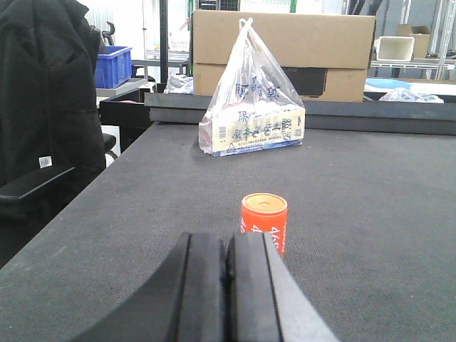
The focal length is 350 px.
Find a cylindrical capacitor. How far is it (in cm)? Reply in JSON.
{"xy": [263, 221], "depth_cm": 33.4}
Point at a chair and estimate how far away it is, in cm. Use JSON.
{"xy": [43, 107], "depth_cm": 93.4}
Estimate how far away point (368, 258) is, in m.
0.386
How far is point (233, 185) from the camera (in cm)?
56.3
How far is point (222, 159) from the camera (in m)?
0.680
